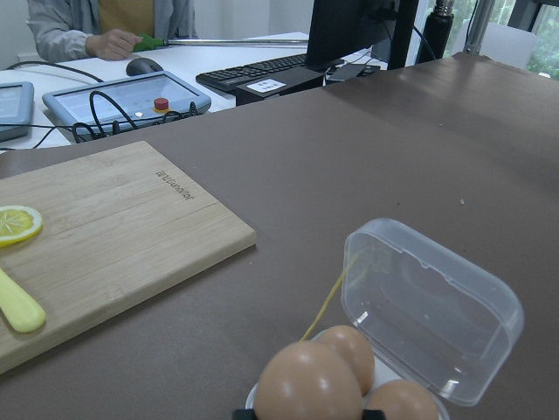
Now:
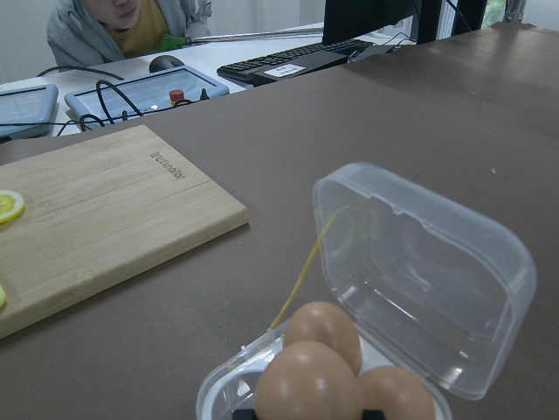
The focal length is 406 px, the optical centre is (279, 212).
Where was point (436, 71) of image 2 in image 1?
[407, 99]
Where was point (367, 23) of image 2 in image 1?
[346, 45]
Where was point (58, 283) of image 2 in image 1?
[92, 301]
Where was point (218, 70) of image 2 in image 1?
[197, 77]
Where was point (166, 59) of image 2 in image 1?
[144, 63]
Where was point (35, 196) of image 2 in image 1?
[49, 212]
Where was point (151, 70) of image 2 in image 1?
[129, 73]
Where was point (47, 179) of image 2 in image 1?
[58, 195]
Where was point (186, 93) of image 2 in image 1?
[170, 101]
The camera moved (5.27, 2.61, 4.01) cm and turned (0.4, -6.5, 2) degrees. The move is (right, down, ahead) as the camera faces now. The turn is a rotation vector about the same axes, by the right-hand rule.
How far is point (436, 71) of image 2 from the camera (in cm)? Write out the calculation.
Match in image 1: (407, 99)
Lens distortion: small
With the camera's turn undone = (407, 99) rotated by (-0.4, 6.5, -2) degrees = (455, 92)
Parallax in y = 92 − 71 = 21 px
Pixels from centre = 92 − 212 = -120 px
Depth = (focal length × move down − pixels from centre × move ahead) ÷ parallax = (406 × 2.61 − (-120) × 4.01) ÷ 21 = (1059.66 − (-481.2)) ÷ 21 = 1540.86 ÷ 21 = 73.4 cm
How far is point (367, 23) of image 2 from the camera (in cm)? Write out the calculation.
Match in image 1: (346, 45)
Lens distortion: small
With the camera's turn undone = (346, 45) rotated by (-0.4, 6.5, -2) degrees = (388, 41)
Parallax in x = 388 − 367 = 21 px
Pixels from centre = 388 − 279 = 109 px
Depth = (focal length × move right − pixels from centre × move ahead) ÷ parallax = (406 × 5.27 − 109 × 4.01) ÷ 21 = (2139.62 − 437.09) ÷ 21 = 1702.53 ÷ 21 = 81.1 cm
